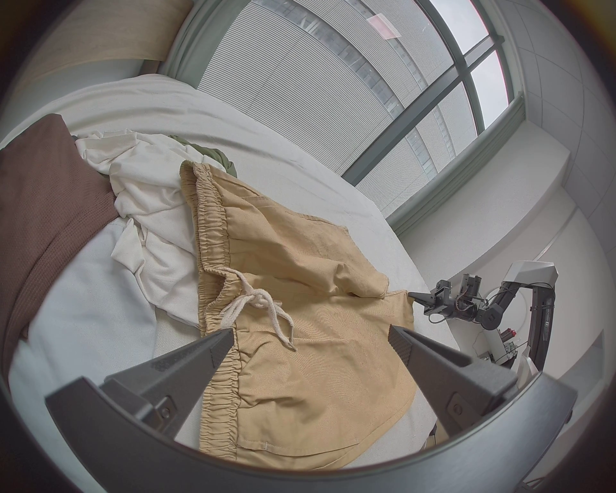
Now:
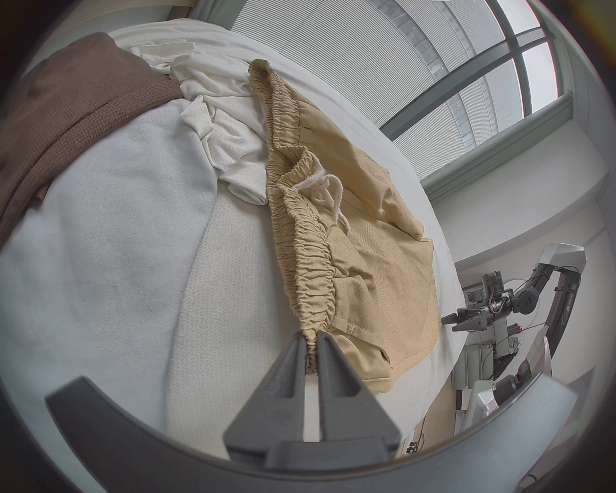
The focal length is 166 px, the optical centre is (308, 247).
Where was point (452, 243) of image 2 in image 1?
[426, 271]
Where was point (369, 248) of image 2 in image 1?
[320, 335]
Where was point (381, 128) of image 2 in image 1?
[345, 173]
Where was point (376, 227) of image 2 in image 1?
[330, 305]
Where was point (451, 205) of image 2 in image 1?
[421, 234]
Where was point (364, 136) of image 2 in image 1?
[321, 195]
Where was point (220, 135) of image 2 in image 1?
[150, 268]
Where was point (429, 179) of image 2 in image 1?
[396, 215]
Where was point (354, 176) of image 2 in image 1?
[292, 274]
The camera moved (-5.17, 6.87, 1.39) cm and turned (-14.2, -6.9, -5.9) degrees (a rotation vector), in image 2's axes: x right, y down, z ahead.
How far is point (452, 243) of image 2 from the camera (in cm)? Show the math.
Match in image 1: (426, 271)
Lens distortion: too large to triangulate
Depth by eye ≈ 148.9 cm
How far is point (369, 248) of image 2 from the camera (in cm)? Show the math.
Match in image 1: (320, 335)
Lens distortion: too large to triangulate
Depth by eye ≈ 22.8 cm
